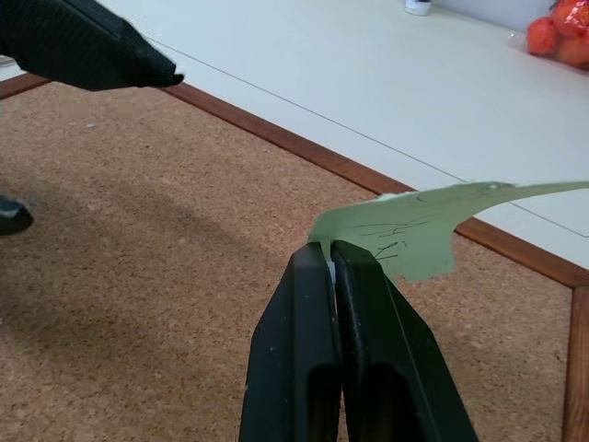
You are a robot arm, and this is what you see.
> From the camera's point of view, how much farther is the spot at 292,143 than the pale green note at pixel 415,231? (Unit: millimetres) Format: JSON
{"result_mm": 138}
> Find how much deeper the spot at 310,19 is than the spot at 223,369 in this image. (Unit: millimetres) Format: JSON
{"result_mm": 295}
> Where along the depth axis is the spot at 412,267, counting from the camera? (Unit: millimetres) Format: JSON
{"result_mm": 111}
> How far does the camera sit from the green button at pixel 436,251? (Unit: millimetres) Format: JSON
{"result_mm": null}
